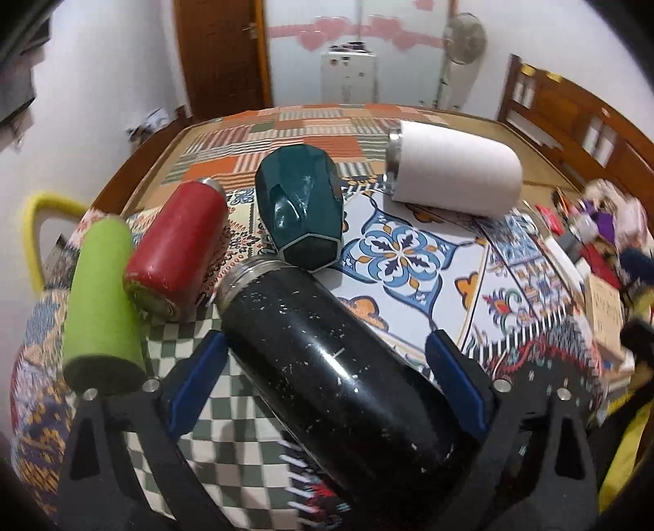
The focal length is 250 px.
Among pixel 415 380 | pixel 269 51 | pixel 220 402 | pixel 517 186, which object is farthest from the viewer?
pixel 269 51

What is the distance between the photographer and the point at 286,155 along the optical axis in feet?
0.599

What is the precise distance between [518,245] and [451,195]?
9.8 centimetres

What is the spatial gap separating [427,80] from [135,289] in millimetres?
2335

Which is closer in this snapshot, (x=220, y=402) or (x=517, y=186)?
(x=220, y=402)

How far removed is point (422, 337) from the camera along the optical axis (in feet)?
0.509

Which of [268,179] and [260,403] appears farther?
[268,179]

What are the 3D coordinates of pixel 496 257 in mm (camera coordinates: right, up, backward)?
(160, 6, -200)

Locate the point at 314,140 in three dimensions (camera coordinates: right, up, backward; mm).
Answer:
(-43, 412, -773)

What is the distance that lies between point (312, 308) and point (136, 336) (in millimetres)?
132

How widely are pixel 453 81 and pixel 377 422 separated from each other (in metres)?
2.399

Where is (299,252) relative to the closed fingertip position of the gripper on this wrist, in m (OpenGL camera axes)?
(-0.018, 0.042, -0.035)

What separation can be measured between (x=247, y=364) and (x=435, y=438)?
0.271 ft

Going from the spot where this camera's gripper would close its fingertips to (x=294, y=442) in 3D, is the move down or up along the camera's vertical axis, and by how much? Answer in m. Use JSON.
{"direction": "down", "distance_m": 0.065}

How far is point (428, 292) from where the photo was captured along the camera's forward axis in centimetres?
17.8

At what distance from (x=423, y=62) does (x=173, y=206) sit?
2241 mm

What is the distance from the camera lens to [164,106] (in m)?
1.617

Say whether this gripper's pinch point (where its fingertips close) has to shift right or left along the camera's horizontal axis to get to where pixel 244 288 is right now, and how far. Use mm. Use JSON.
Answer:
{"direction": "left", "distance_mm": 38}

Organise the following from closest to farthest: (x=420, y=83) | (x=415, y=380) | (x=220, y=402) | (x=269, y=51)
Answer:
1. (x=415, y=380)
2. (x=220, y=402)
3. (x=269, y=51)
4. (x=420, y=83)

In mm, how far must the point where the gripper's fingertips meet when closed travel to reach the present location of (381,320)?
51

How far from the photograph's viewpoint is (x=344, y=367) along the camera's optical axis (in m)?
0.086

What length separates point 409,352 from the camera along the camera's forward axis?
0.148m

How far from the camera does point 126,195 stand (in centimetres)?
58.3

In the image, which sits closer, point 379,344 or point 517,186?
point 379,344

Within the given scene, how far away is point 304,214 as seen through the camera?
0.157m

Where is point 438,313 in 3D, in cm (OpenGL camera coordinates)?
(8.0, -3.6, -16.6)

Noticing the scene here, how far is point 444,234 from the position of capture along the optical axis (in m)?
0.220
